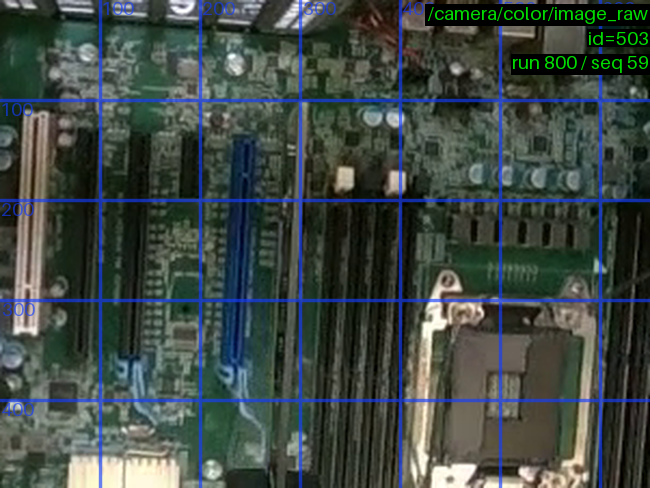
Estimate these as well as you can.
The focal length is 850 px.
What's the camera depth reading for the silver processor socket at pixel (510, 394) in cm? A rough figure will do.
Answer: 37 centimetres
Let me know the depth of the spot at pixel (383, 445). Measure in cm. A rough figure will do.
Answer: 36 centimetres
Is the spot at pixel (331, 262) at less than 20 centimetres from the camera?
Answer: No
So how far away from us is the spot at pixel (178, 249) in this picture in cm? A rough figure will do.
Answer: 34 centimetres
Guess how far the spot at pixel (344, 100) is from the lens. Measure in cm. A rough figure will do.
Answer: 35 centimetres
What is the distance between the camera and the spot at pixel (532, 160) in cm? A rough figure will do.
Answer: 37 centimetres
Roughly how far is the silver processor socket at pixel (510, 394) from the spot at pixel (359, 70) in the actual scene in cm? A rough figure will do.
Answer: 15 centimetres
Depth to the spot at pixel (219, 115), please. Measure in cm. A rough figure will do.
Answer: 34 centimetres
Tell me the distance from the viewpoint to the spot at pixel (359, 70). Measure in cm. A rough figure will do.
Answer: 35 centimetres
